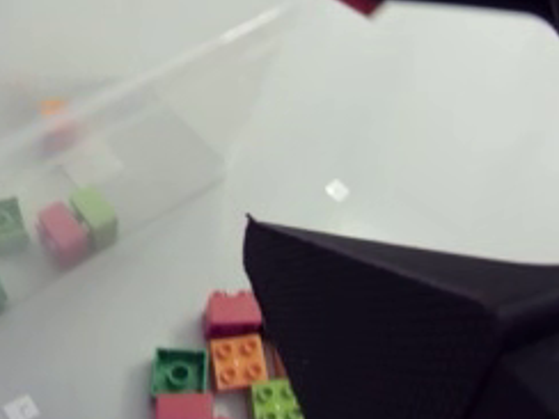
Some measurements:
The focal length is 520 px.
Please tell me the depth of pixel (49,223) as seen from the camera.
around 25.5 centimetres
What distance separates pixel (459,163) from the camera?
around 47.4 centimetres
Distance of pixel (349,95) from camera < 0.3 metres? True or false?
false
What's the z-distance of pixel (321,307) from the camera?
around 8.8 centimetres
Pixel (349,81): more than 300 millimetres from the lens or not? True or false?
true
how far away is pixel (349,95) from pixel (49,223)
around 32.1 centimetres
